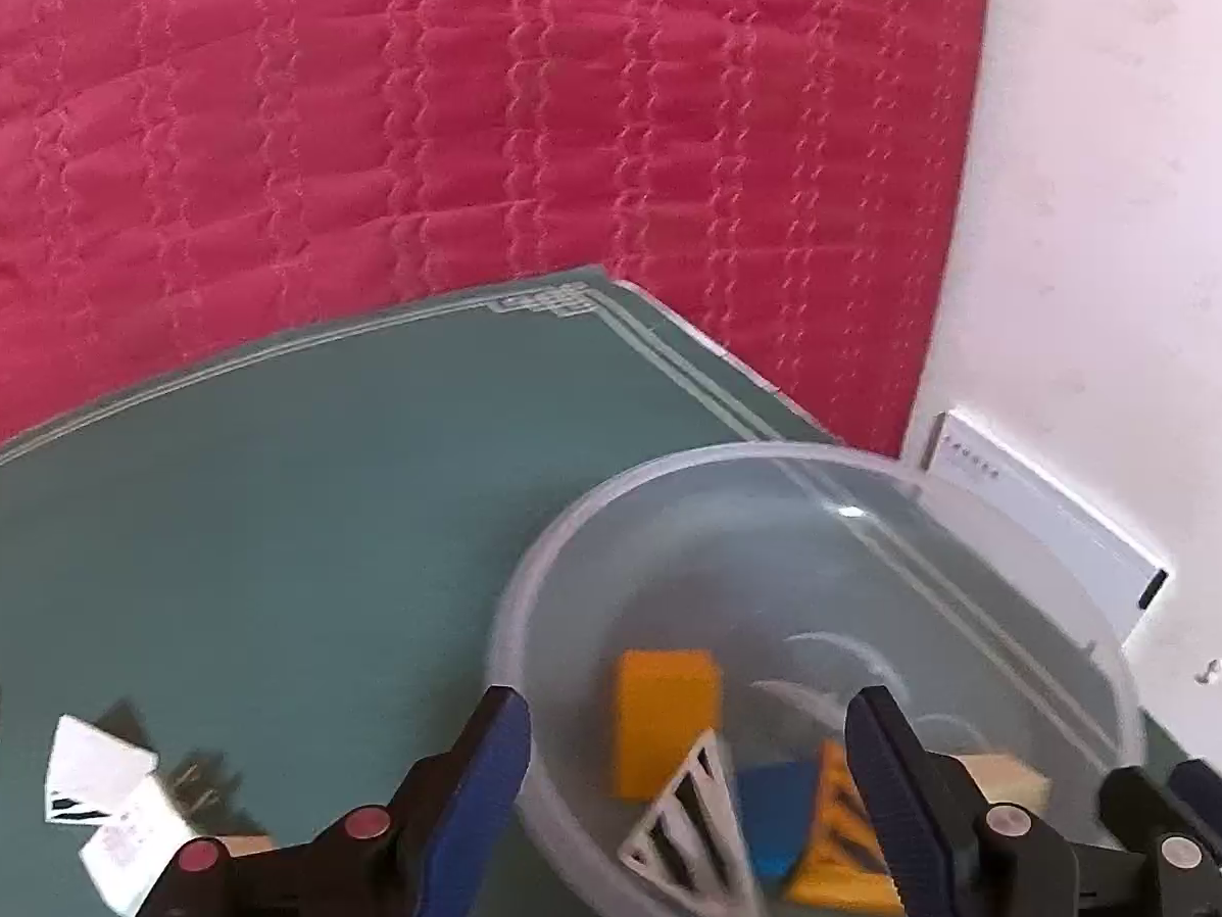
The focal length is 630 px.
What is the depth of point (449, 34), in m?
0.338
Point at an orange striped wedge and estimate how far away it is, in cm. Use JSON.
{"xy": [841, 866], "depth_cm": 14.0}
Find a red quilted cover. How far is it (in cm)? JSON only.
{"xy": [380, 101], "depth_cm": 34.7}
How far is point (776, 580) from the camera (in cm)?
25.5
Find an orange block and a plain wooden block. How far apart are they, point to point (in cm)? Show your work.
Orange block: pixel (661, 731), depth ~ 17.3 cm
Plain wooden block: pixel (1003, 778), depth ~ 16.3 cm
Offset in the image plane ~ 10.4 cm
Depth offset = 17.3 - 16.3 = 1.0 cm
Distance = sqrt(offset in the image plane**2 + depth offset**2) = sqrt(10.4**2 + 1.0**2) = 10.4 cm
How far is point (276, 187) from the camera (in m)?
0.343
